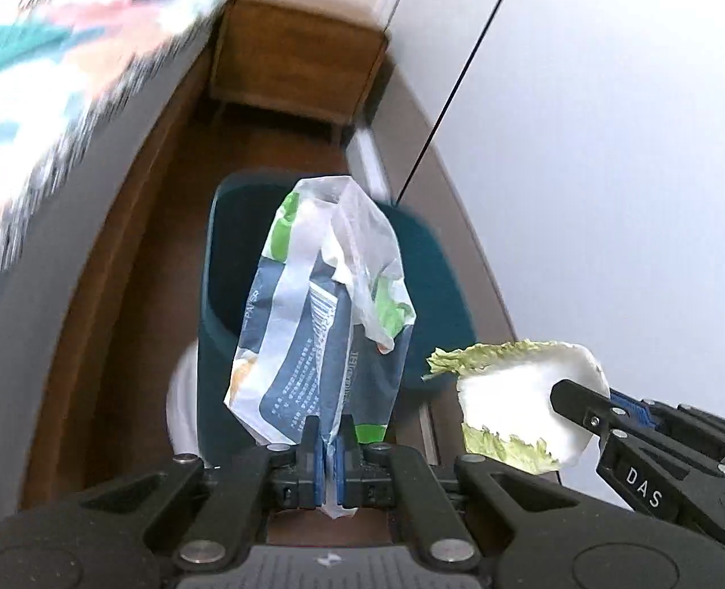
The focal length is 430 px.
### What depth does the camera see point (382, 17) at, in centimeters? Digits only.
140.9

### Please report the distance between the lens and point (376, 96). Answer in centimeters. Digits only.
141.8

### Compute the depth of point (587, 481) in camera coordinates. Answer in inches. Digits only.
15.1

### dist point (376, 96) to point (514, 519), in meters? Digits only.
1.545

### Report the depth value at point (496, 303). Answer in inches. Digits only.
23.8

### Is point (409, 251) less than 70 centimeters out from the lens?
Yes

